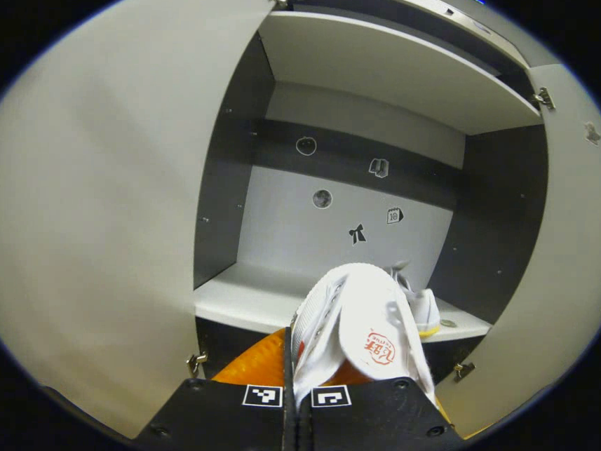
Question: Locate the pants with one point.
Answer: no pants visible

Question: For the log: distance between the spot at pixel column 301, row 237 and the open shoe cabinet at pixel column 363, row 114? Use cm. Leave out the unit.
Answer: 29.0

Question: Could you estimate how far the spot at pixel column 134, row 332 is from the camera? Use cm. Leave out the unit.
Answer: 12.2

